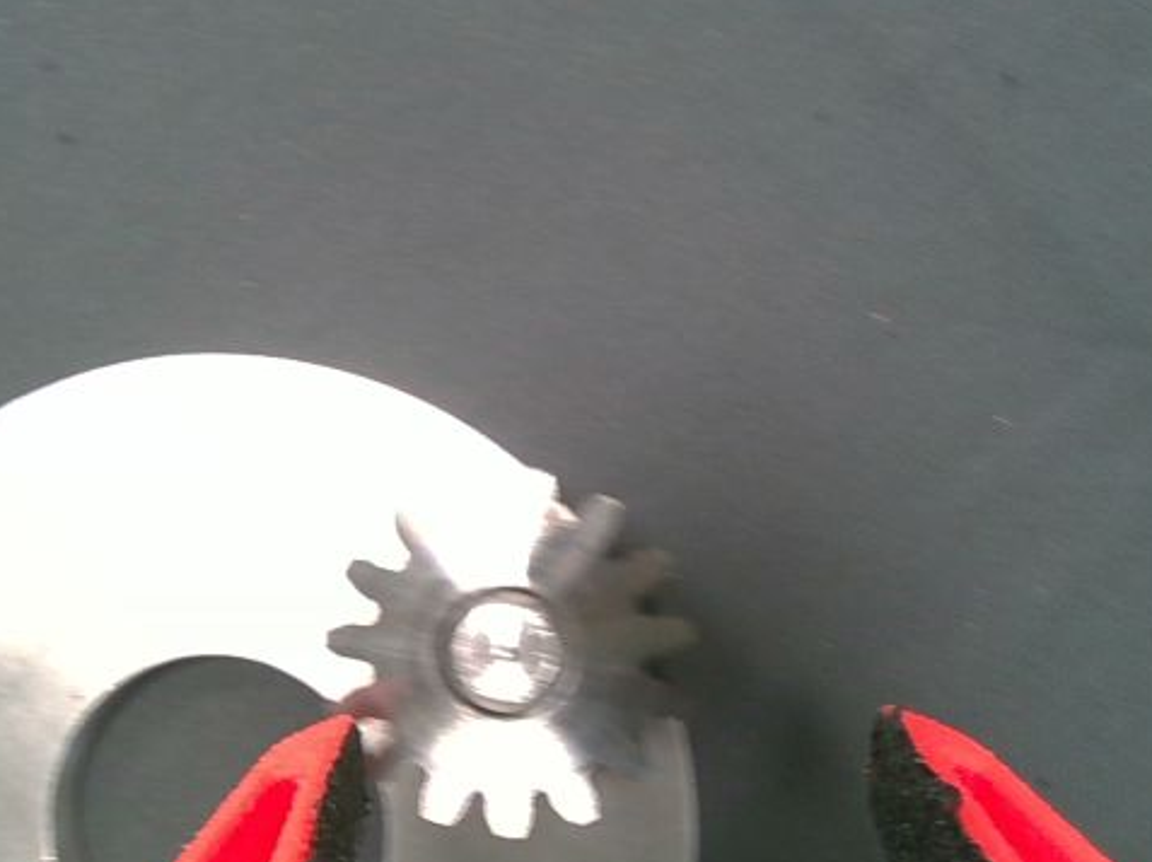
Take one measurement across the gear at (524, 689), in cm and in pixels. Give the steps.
Real span: about 3.4 cm
Opposite edges: (463, 510), (570, 821)
Apparent span = sqrt((570 - 463)^2 + (821 - 510)^2) = 329 px
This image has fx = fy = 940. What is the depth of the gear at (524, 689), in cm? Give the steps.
Distance = focal length * real span / apparent span = 940 * 3.4 / 329 = 9.7 cm
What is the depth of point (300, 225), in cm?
13.7
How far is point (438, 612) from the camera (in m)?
0.097
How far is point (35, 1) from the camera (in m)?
0.137
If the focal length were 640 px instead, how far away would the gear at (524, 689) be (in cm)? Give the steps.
Distance = focal length * real span / apparent span = 640 * 3.4 / 329 = 6.6 cm
